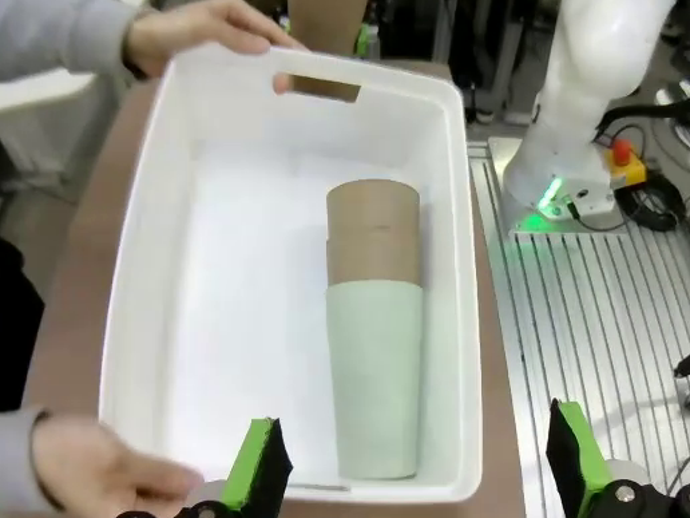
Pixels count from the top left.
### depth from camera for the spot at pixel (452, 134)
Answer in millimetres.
399

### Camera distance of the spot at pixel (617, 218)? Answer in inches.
32.7

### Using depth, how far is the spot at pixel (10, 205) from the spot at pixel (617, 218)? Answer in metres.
2.375

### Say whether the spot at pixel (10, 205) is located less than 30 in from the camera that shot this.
nope

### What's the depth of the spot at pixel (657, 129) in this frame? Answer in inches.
34.1

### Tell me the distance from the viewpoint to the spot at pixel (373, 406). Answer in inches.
13.8

